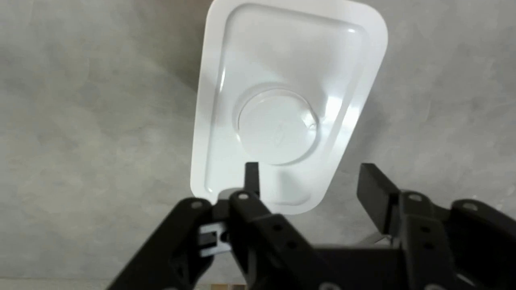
Would the round button at (278, 127) go between two walls 40 millimetres apart?
no
What is the distance between the camera and the round button at (278, 127) in mm?
It's about 193 millimetres away.
